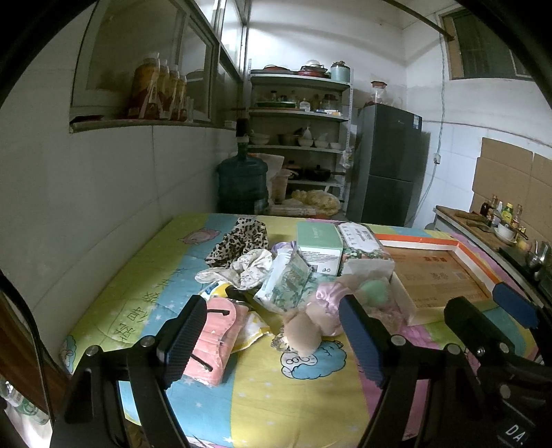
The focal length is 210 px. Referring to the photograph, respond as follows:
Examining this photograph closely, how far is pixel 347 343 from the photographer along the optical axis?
0.22 metres

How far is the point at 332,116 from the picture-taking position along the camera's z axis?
1.73 metres

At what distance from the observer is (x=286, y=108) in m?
1.72

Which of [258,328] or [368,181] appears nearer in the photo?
[258,328]

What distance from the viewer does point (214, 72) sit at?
0.95m

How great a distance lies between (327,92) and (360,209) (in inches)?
52.87

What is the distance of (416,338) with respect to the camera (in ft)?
0.69

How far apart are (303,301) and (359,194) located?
2.06 m

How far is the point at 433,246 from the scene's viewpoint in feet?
1.36

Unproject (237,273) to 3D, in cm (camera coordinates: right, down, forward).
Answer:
(-5.0, 4.4, 28.0)

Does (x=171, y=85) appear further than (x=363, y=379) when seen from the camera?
Yes

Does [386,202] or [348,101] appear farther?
[386,202]

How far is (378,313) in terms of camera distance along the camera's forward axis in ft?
0.68

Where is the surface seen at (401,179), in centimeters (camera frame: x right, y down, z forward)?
(129.6, -61.9, 181.6)

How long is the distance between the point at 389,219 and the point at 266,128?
1631mm

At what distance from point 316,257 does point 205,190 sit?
28.39 inches

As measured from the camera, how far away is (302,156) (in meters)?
2.13

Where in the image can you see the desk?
[145,276]
